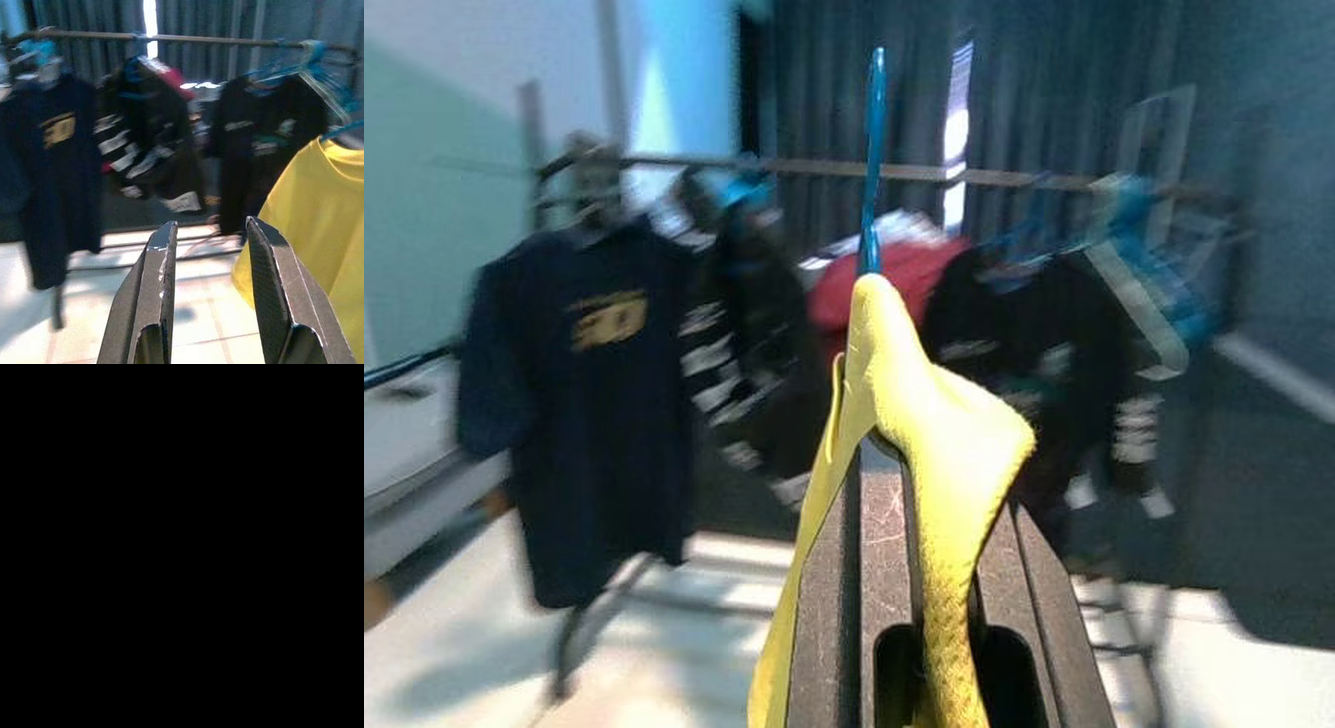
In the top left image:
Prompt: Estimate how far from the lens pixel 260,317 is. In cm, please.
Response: 8.5 cm

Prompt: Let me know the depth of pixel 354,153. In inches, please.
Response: 16.2 in

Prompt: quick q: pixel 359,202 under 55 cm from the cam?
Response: yes

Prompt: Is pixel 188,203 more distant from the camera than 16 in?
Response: yes

